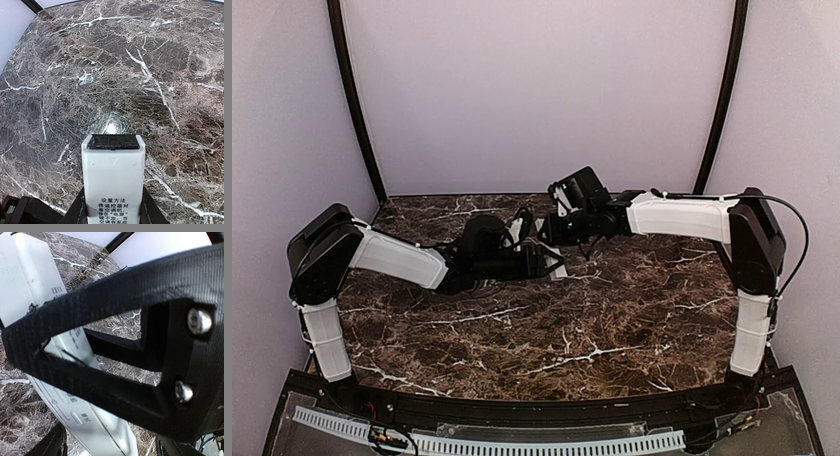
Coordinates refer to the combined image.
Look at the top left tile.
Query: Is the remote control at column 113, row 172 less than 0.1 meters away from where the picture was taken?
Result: yes
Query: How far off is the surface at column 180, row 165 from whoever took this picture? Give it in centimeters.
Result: ~19.1 centimeters
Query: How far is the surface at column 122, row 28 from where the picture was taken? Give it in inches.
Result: ~11.7 inches
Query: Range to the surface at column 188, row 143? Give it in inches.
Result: ~7.7 inches
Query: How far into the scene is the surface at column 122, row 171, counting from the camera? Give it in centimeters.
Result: ~6.8 centimeters
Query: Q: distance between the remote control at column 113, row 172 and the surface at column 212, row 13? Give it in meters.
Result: ~0.332 meters
